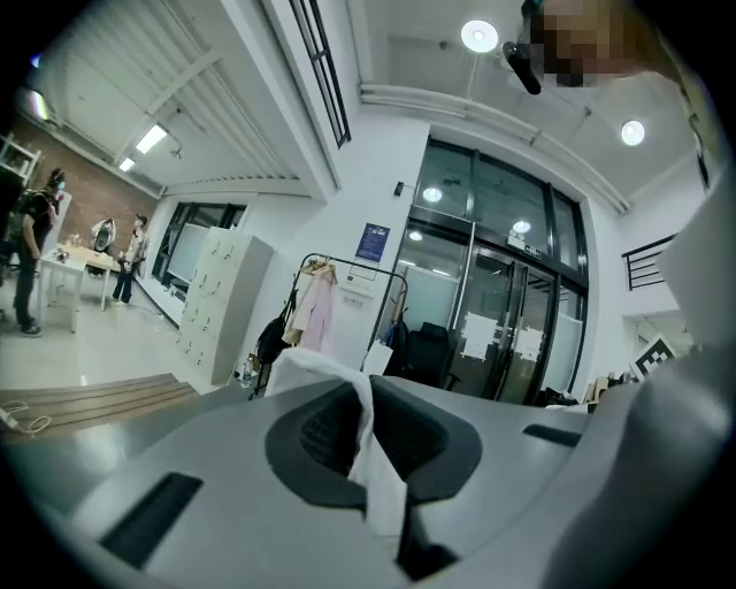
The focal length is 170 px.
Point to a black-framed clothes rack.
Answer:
(354,264)

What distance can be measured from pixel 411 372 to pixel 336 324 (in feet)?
3.282

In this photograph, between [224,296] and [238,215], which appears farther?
[238,215]

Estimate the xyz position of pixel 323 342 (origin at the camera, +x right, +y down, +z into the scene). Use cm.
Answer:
(-47.1, 58.6, 191.6)

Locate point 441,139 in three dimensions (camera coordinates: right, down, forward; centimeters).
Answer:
(143.7, -286.4, 252.4)

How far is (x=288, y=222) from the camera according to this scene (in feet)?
7.257

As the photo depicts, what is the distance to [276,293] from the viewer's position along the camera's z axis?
6.759 feet

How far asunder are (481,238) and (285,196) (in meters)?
2.908

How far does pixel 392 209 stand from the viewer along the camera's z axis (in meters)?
2.054

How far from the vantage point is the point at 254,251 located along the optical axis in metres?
1.820

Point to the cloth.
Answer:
[372,459]

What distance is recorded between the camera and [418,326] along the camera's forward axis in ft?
7.175

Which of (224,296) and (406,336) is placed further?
(224,296)

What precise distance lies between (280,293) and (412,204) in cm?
218.2

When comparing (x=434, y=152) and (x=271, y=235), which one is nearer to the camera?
(x=271, y=235)

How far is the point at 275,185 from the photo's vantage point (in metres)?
2.252

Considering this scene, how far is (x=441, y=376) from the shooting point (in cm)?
183.0

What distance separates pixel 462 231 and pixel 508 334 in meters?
1.561

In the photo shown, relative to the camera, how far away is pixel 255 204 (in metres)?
2.352
